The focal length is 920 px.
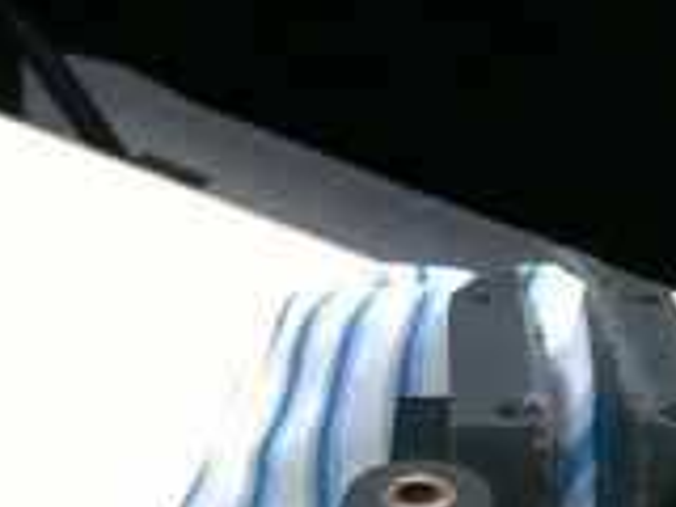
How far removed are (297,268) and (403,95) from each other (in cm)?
90.3

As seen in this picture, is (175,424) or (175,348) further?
(175,348)

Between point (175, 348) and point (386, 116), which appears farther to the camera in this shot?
point (386, 116)

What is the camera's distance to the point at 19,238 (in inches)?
18.45

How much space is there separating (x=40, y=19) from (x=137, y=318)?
1.31 meters

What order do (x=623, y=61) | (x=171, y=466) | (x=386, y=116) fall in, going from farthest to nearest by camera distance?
(x=386, y=116) > (x=623, y=61) > (x=171, y=466)

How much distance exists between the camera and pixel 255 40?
56.20 inches

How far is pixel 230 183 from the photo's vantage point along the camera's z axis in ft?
5.39

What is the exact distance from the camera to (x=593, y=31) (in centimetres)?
115.8

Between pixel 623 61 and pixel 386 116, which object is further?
pixel 386 116

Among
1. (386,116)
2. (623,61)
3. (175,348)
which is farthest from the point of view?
(386,116)

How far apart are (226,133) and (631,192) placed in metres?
0.83

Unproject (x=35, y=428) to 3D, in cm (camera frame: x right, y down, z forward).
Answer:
(-11.5, 6.9, 37.4)

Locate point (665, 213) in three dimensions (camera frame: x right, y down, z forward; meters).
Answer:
(0.458, -0.057, 1.235)

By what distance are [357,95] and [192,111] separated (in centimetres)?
53.7

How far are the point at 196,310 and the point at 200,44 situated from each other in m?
1.11

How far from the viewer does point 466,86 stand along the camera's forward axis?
128.8 centimetres

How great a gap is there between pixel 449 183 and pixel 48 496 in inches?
42.84

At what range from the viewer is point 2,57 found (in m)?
1.63

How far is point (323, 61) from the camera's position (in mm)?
1387

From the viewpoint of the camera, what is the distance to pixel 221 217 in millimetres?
508

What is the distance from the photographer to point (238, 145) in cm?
175.6

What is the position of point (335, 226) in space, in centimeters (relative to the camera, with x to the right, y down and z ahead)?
(0.2, -4.6, 158.0)
